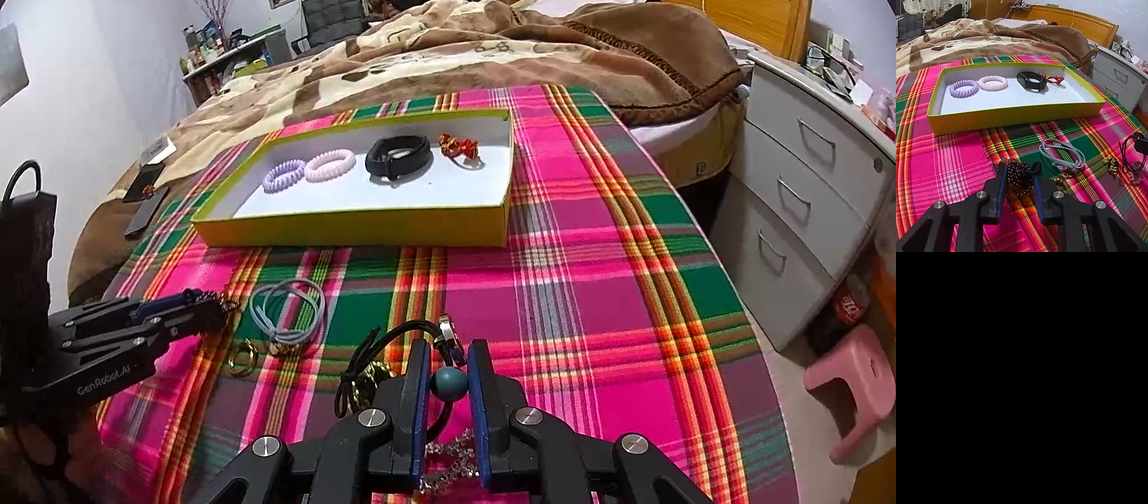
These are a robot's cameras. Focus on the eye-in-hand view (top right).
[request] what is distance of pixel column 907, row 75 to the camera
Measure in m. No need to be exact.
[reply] Close to 0.27 m.
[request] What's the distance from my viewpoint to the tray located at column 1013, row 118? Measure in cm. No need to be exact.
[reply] Close to 18 cm.
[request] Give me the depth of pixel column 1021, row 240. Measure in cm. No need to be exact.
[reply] The depth is 9 cm.
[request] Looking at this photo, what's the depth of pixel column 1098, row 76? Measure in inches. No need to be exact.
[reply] The depth is 31 in.
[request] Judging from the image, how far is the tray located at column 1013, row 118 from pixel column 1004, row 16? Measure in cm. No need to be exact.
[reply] I'd say 207 cm.
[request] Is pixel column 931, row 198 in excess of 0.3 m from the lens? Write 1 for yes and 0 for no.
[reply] 0
